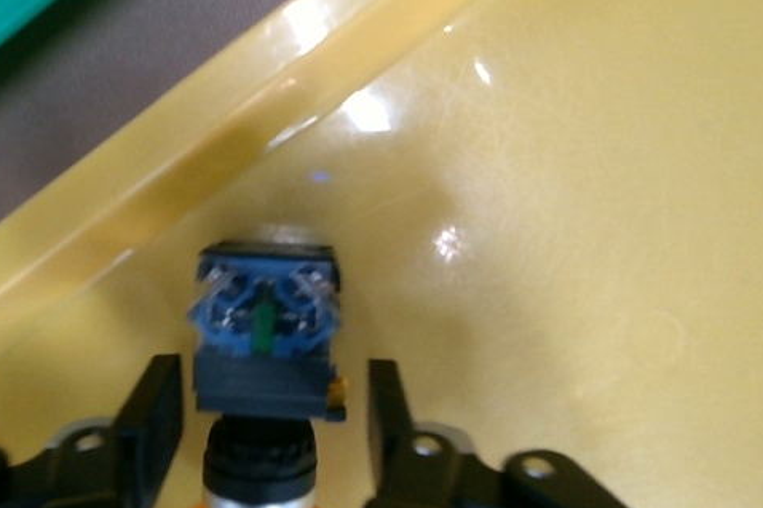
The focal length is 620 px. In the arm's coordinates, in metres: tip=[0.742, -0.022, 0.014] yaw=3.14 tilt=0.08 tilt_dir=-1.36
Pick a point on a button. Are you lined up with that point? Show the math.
Button: pixel (264, 328)
Going straight down, the gripper lands at: (277, 393)
Gap right in the image ≈ -0.001 m
Gap up in the image ≈ 0.024 m
Image right, in the arm's axes = (cos(yaw), sin(yaw)) = (cos(3.14), sin(3.14)) = (-1.000, 0.002)
Image up, in the arm's axes = (-sin(yaw), cos(yaw)) = (-0.002, -1.000)
Move = gap right × image right + gap up × image up = -0.001 × (-1.000, 0.002) + 0.024 × (-0.002, -1.000) = (0.001, -0.024) m
Goal = tip + move = (0.742, -0.022) + (0.001, -0.024) = (0.743, -0.046) m
Length of the move = √(0.001² + (-0.024)²) = 0.024 m
Lined up (within 0.02 m)? 0.024 ≥ 0.02, so no
